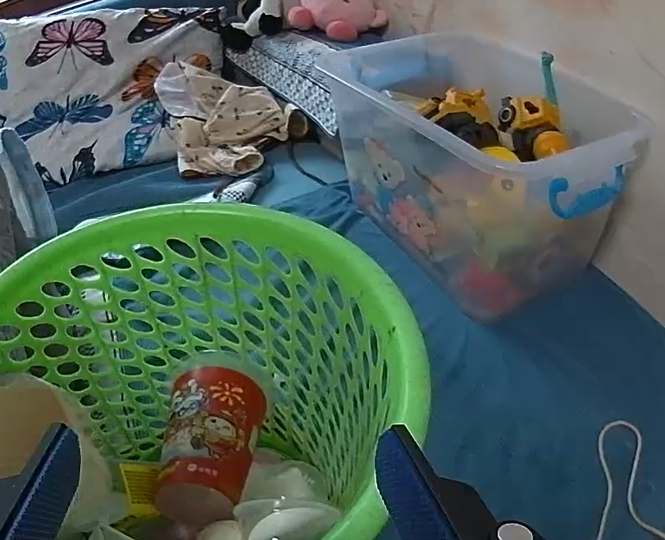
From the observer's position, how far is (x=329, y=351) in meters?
0.326

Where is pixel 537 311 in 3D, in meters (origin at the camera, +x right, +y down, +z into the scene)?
(0.284, 0.052, 0.653)

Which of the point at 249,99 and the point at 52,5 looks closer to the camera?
the point at 249,99

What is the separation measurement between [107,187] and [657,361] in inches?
40.13

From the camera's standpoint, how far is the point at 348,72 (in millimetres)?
743

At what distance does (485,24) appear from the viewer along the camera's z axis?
31.02 inches

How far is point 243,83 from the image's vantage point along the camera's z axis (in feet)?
3.970

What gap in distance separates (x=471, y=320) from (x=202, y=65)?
912mm

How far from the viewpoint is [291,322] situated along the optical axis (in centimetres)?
34.5

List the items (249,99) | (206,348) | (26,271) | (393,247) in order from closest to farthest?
1. (26,271)
2. (206,348)
3. (393,247)
4. (249,99)

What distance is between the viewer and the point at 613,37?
22.44 inches

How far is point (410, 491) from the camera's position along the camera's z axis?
9.6cm

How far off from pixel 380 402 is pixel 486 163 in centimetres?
31.1

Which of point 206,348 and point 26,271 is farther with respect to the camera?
point 206,348

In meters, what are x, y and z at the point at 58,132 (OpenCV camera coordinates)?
(-0.619, -0.334, 1.019)

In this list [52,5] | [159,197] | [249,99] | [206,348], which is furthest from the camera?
[52,5]

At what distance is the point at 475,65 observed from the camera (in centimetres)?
82.3

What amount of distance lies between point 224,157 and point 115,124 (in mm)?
300

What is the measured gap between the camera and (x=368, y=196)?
2.651 feet

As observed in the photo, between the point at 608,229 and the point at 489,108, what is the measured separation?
0.252 m

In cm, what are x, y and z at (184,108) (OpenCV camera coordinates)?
(-31.2, -36.0, 104.0)

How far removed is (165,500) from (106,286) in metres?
0.153

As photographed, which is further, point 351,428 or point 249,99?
point 249,99
